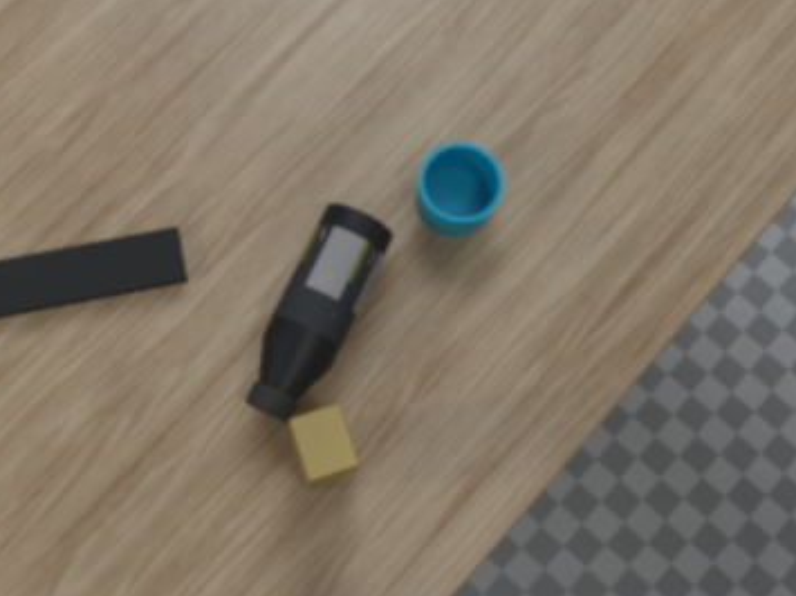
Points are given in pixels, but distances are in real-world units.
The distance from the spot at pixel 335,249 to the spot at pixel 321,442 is 125 millimetres.
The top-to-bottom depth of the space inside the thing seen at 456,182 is 35 millimetres.
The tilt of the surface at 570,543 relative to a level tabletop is 0°.
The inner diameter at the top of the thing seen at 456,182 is 46 millimetres.
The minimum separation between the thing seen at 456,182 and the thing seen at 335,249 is 26 millimetres.
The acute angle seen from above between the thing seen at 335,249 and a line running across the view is 66°.
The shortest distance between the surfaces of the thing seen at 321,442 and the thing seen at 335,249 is 5 millimetres.
